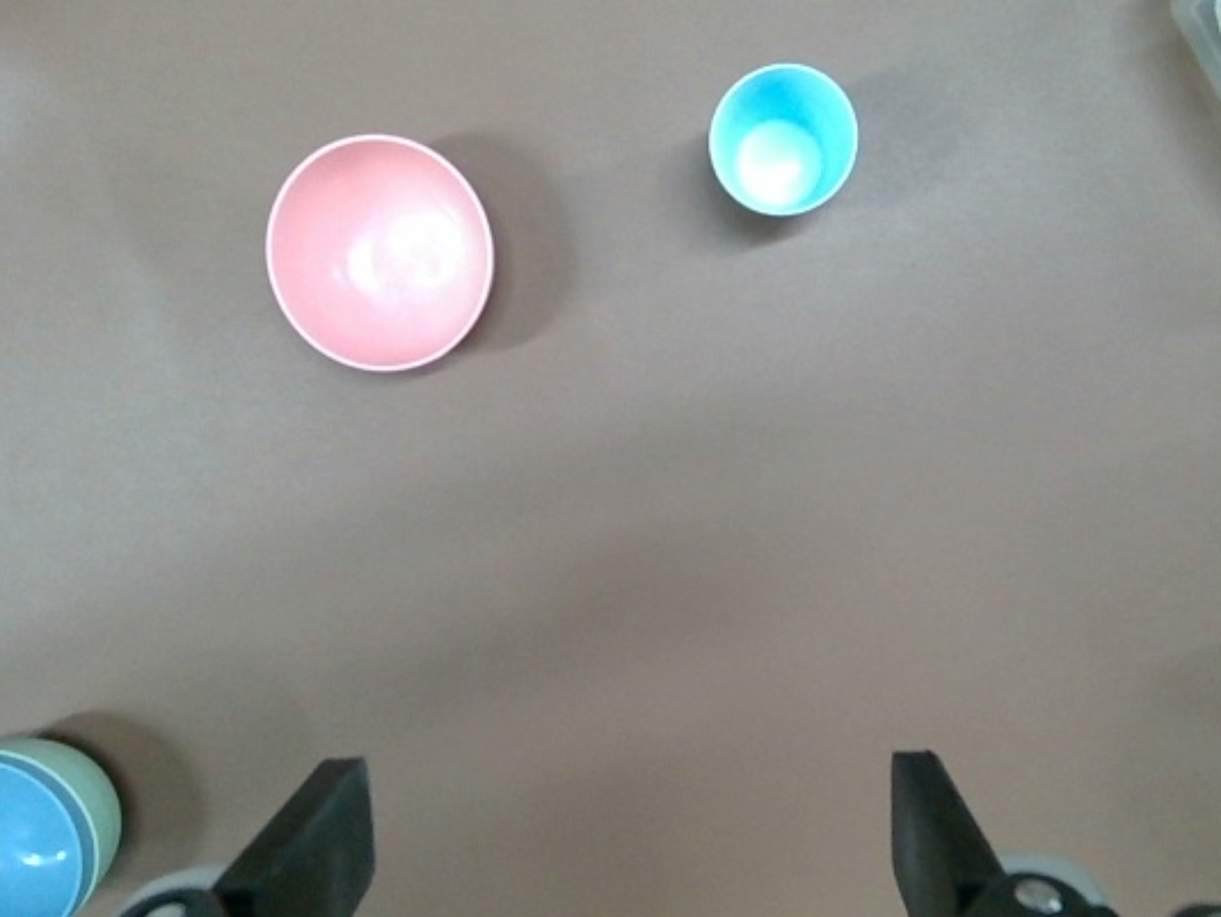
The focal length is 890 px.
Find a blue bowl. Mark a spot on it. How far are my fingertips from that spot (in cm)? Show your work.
Where the fingertips would meet: pixel (635, 764), depth ≈ 16.4 cm
Blue bowl: pixel (783, 131), depth ≈ 52.7 cm
Ahead = object depth - fingertip depth = 52.7 - 16.4 = 36.3 cm
Right of the fingertips ≈ 6.4 cm
Down from the fingertips ≈ -24.6 cm
Distance = √(ahead² + right² + down²) = √(36.3² + 6.4² + (-24.6)²) = 44.3 cm
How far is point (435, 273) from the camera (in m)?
0.555
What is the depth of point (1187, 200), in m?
0.521
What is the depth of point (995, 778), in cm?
58.7
